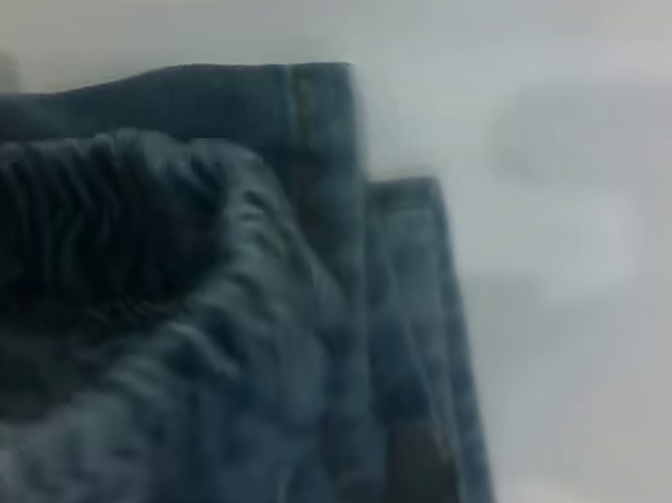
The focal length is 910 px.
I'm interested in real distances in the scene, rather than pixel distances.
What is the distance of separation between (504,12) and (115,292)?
150 millimetres

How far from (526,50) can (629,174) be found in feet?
0.165

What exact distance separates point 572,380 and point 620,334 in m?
0.021

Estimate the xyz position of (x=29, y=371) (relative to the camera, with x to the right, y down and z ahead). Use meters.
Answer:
(-0.094, 0.037, 0.278)

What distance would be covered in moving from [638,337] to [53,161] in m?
0.187

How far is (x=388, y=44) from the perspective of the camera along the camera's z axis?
0.958ft

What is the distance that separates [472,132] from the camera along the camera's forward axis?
291 mm

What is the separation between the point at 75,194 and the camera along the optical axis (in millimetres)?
277

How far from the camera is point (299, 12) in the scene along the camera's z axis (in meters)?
0.294

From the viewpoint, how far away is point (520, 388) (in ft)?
0.950

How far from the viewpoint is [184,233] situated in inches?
10.77

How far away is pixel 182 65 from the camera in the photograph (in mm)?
295

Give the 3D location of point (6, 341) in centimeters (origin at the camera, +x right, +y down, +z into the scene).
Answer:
(-10.2, 2.8, 28.1)

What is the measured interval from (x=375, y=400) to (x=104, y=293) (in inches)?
3.54

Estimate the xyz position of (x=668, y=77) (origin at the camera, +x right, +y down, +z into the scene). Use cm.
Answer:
(10.3, -5.4, 28.8)

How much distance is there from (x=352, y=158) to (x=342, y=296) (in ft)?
0.143

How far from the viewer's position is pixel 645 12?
289 millimetres

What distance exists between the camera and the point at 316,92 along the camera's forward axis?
0.286m
